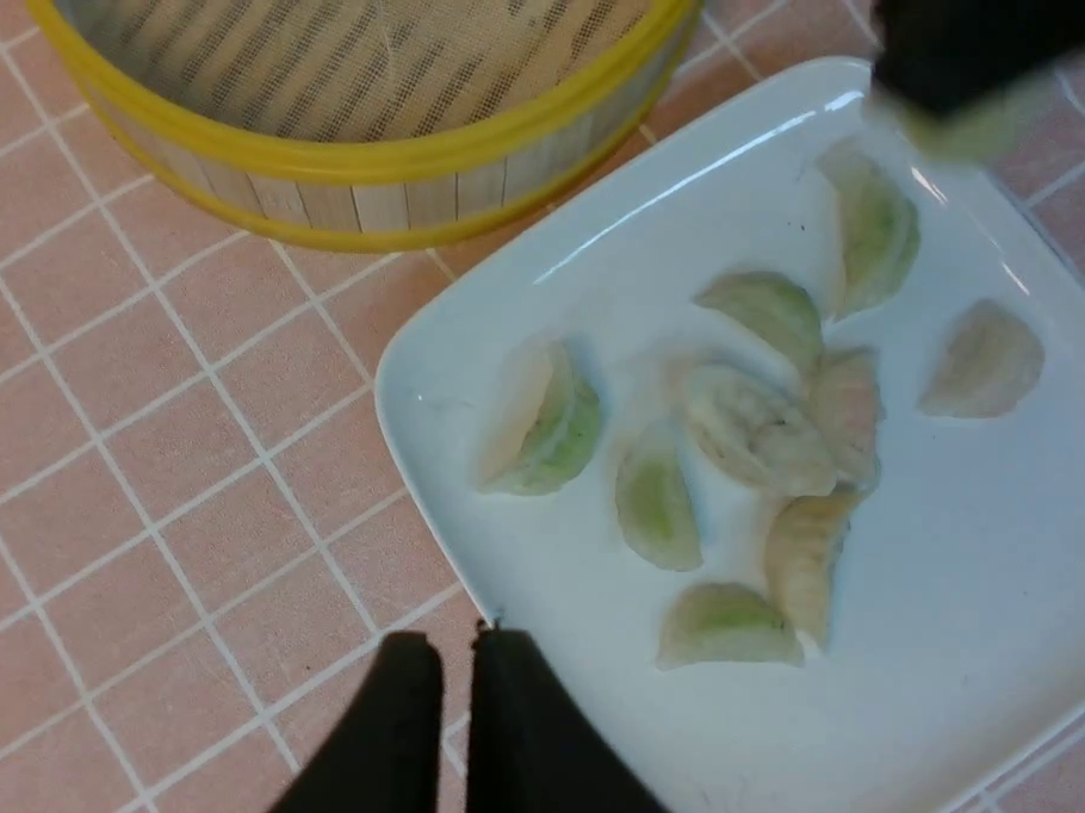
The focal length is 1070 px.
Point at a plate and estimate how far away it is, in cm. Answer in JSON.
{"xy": [1011, 597], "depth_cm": 37.0}
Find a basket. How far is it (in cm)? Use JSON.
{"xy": [338, 105], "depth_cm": 39.3}
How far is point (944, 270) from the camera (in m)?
0.393
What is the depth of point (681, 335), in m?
0.390
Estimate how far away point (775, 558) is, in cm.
36.5
